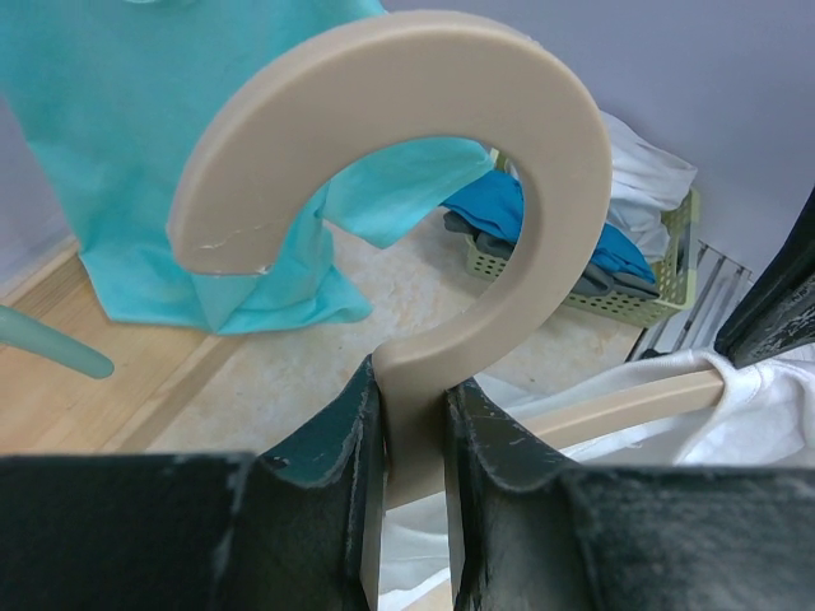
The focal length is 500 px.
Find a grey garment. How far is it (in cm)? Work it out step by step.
Pixel: (629, 285)
Opposite edges: (614, 279), (659, 294)
Apparent size = √((659 − 614)² + (294 − 279)²) = 47 px
True size ≈ 5.6 cm
Depth = focal length × true size ÷ apparent size = 500 × 5.6 ÷ 47 = 59.6 cm
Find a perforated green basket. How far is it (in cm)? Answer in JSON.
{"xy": [675, 273], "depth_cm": 66.5}
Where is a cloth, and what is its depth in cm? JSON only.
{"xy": [115, 85], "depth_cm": 43.2}
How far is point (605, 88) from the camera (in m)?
0.67
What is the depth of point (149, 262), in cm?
62.9
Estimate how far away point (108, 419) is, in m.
0.57
